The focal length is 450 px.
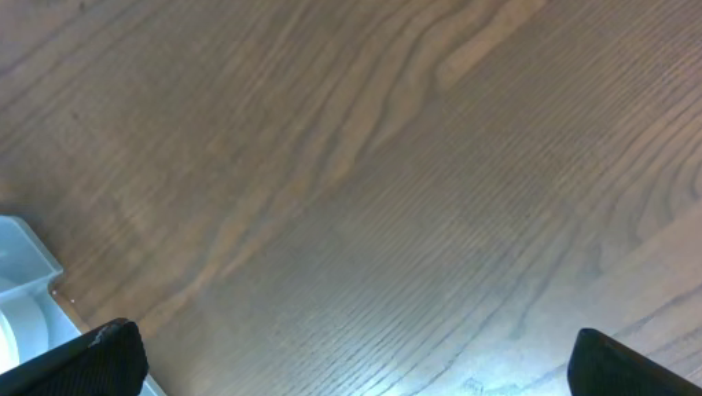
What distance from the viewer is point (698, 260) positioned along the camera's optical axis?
318 mm

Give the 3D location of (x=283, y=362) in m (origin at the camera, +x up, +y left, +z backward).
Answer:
(-0.129, 0.053, -0.349)

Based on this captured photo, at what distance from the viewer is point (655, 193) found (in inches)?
12.53

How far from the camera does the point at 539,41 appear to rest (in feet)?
1.05

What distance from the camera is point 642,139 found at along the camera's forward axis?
0.32 meters

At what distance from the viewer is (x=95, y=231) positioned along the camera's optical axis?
35.6cm

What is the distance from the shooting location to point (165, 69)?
0.34 meters

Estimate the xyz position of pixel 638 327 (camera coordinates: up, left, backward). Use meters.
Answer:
(-0.095, -0.211, -0.324)

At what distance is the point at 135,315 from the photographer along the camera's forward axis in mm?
357

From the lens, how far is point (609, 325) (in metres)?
0.33

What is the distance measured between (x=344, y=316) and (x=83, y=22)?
0.31 metres

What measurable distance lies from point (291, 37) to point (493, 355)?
0.28m

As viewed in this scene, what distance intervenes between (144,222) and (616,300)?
36.3 cm

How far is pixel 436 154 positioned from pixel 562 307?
0.15 m

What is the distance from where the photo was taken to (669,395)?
67 millimetres

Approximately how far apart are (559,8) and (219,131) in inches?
10.46

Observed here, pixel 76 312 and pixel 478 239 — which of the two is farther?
pixel 76 312

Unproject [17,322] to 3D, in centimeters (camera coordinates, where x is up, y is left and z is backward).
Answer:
(-8.7, 23.4, -30.9)

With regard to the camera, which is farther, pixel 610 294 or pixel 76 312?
pixel 76 312

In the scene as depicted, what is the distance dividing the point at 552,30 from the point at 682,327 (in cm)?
23.5
